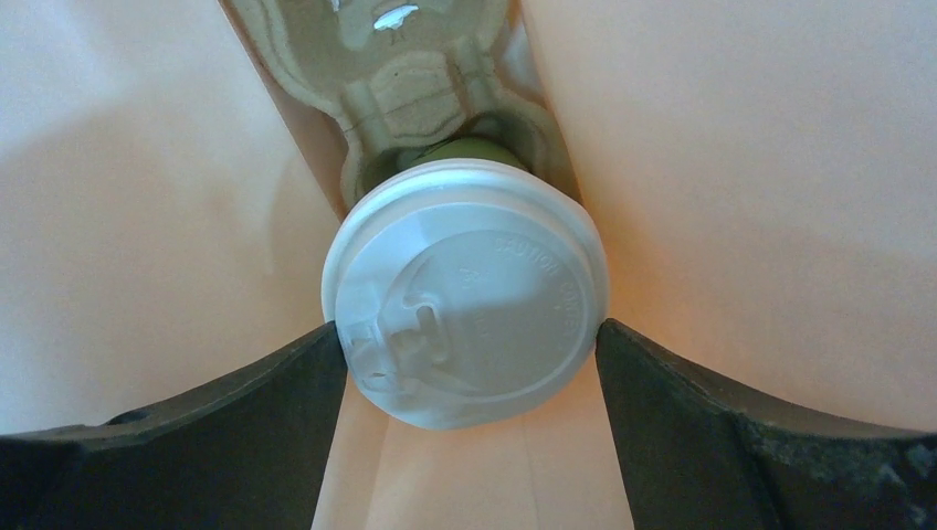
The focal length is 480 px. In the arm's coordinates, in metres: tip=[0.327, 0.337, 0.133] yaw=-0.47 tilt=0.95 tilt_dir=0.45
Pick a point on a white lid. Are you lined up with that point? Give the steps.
White lid: at (466, 273)
Going straight down, the gripper lands at: (470, 329)
Error right in the picture: about -0.014 m
Error up in the picture: about 0.022 m
Picture right, in the arm's axes = (cos(yaw), sin(yaw)) = (cos(-0.47), sin(-0.47)) = (0.892, -0.453)
Picture up, in the arm's axes = (-sin(yaw), cos(yaw)) = (0.453, 0.892)
Move = error right * picture right + error up * picture up = -0.014 * (0.892, -0.453) + 0.022 * (0.453, 0.892) = (-0.003, 0.026) m
Goal = tip + move = (0.327, 0.337) + (-0.003, 0.026) = (0.324, 0.363) m
Length of the move = sqrt((-0.003)^2 + 0.026^2) = 0.026 m
Lined up (within 0.02 m)? 0.026 >= 0.02, so no
